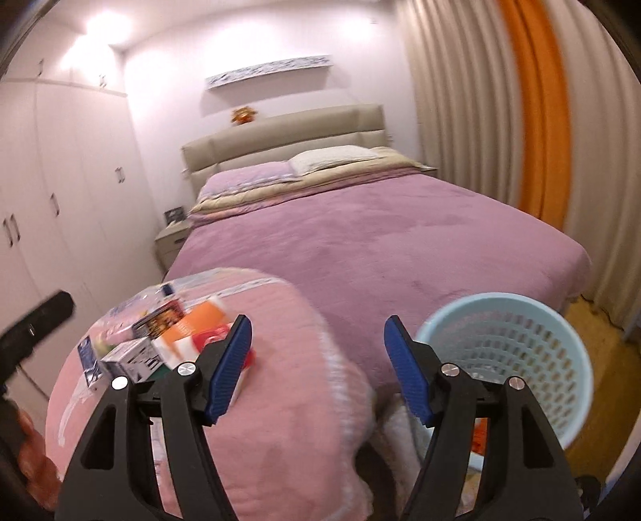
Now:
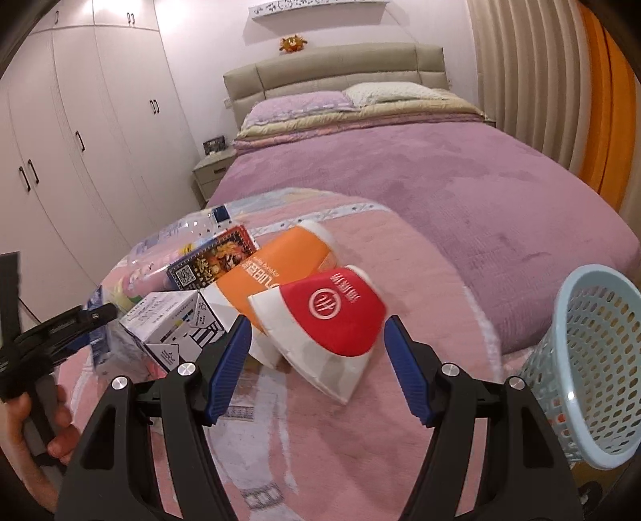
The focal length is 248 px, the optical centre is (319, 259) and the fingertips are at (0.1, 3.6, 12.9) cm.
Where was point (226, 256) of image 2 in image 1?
[168, 319]
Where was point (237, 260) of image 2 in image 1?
[175, 321]
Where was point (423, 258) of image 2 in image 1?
[295, 316]
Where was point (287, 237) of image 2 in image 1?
[201, 307]
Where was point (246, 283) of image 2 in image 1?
[176, 334]
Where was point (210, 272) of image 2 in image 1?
[158, 329]
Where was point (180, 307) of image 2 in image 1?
[138, 345]
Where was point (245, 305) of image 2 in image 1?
[175, 347]
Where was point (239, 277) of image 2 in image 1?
[173, 331]
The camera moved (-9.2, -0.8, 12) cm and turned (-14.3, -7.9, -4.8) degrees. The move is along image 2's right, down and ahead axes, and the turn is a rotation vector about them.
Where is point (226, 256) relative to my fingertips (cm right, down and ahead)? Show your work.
Match in image 1: (168, 319)
Lens distortion: too large to triangulate
Estimated depth ≈ 22.6 cm
Right of the camera ≈ -8.9 cm
Down from the camera ≈ -0.3 cm
From the fingertips = (right, down, depth) - fingertips = (-8.9, -0.3, 22.6) - (0.1, 3.6, 12.9) = (-9.0, -3.9, 9.7) cm
Would closing now pinch that exact spot? no
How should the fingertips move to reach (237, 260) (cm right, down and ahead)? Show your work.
Match in image 1: (175, 321)
Lens distortion: too large to triangulate
Estimated depth ≈ 22.9 cm
Right of the camera ≈ -7.9 cm
Down from the camera ≈ 0.0 cm
From the fingertips = (right, down, depth) - fingertips = (-7.9, 0.0, 22.9) - (0.1, 3.6, 12.9) = (-8.0, -3.6, 10.0) cm
Would closing now pinch that exact spot? no
